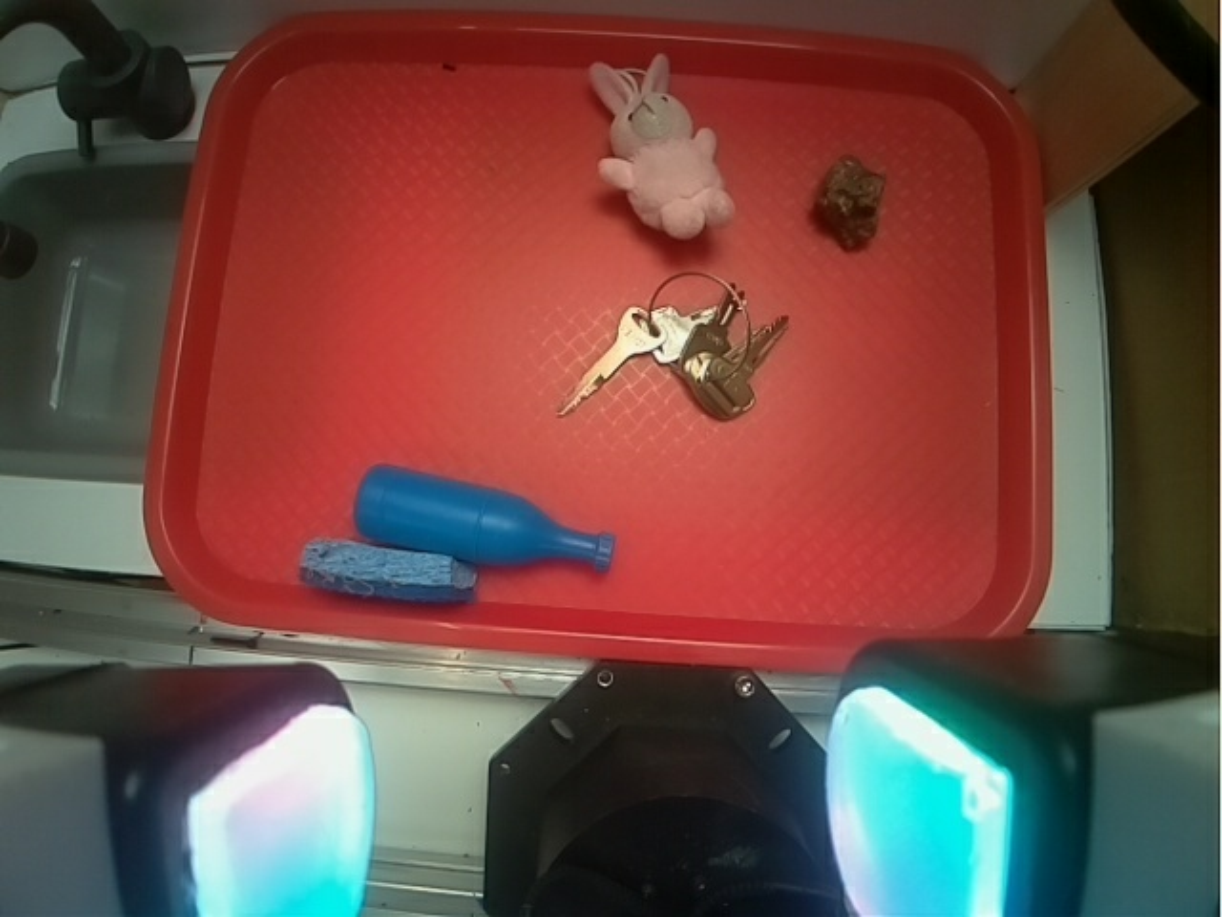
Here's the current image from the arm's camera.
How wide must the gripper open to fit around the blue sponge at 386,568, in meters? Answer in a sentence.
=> The span of the blue sponge at 386,568 from edge to edge is 0.022 meters.
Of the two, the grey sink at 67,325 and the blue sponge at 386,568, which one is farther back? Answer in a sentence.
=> Between the grey sink at 67,325 and the blue sponge at 386,568, the object deeper in the scene is the grey sink.
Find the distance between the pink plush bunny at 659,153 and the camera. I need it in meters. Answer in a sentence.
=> The depth of the pink plush bunny at 659,153 is 0.290 meters.
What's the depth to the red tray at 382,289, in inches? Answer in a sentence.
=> The camera sees the red tray at 382,289 at a depth of 12.3 inches.
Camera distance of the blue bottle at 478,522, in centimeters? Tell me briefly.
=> The depth of the blue bottle at 478,522 is 27.6 centimeters.
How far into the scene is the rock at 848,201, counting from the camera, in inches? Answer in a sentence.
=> In camera coordinates, the rock at 848,201 has a depth of 11.7 inches.
